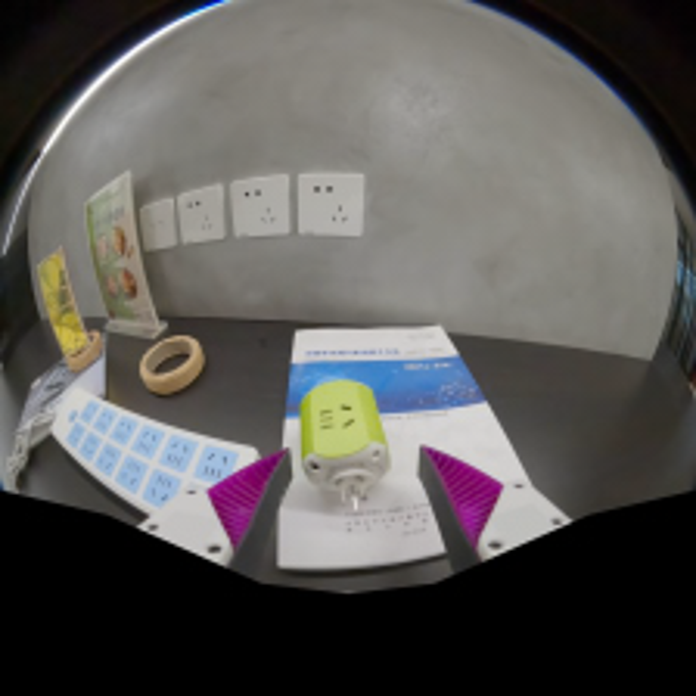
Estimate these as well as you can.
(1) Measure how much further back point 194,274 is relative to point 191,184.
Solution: ~92 mm
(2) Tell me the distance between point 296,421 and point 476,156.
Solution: ~390 mm
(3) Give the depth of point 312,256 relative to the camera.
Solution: ~370 mm
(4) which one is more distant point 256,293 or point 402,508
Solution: point 256,293
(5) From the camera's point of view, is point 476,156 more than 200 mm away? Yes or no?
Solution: yes
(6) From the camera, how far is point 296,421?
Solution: ~249 mm
